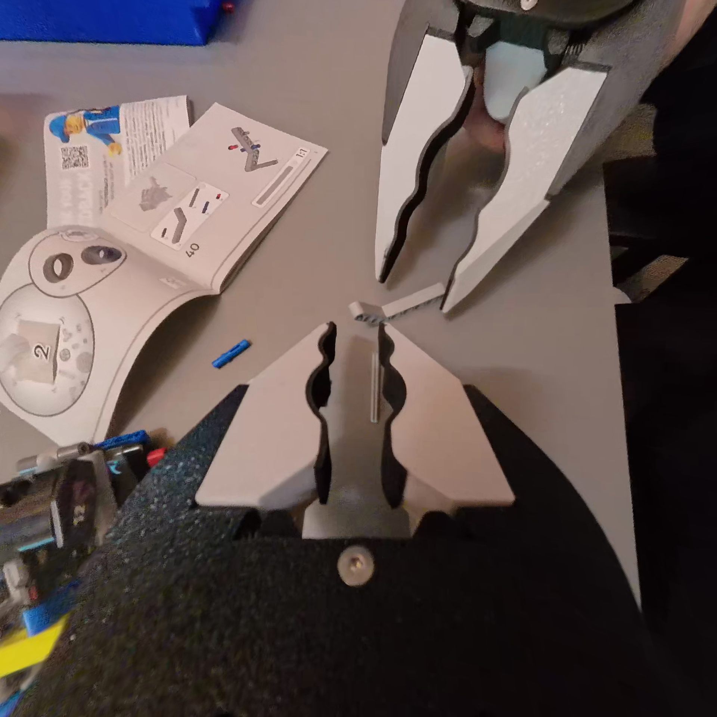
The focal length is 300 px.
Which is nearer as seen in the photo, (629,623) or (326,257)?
(629,623)

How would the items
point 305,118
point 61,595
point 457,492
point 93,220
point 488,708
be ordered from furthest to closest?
point 305,118, point 93,220, point 61,595, point 457,492, point 488,708

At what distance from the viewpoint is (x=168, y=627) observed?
1.70 inches

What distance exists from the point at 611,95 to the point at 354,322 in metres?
0.14

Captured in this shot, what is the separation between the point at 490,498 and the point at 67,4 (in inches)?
17.76

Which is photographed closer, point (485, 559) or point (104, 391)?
point (485, 559)

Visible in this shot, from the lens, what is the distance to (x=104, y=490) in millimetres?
122

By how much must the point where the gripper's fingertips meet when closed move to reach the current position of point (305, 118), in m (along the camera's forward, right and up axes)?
(0.082, -0.042, 0.173)

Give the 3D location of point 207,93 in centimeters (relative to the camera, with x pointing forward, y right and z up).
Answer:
(24.7, -12.4, 21.7)

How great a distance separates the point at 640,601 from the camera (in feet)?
0.46

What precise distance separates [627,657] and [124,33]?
1.506 feet

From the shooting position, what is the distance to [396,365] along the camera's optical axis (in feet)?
0.34

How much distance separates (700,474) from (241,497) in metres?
0.20

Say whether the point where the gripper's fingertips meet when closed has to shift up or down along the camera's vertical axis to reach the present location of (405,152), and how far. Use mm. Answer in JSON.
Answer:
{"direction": "up", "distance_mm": 82}

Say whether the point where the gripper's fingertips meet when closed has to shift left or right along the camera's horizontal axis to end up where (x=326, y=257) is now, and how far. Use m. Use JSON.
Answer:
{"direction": "left", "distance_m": 0.021}

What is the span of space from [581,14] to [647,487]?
20.4cm

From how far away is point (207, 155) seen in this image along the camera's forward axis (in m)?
0.22

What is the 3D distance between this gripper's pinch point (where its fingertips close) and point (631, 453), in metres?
0.17

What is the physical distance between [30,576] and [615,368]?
0.880 feet

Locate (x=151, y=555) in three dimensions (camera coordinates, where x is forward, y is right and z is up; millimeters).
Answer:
(54, -38, -36)

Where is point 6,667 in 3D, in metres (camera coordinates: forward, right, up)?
(0.091, -0.107, -0.094)

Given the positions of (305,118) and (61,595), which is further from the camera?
(305,118)

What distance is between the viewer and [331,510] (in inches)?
6.16

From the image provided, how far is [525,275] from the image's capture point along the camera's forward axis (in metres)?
0.19

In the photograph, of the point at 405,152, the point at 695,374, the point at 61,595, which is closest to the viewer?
the point at 61,595

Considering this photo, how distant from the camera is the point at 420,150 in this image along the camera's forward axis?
138 millimetres

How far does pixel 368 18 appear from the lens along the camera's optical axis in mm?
265
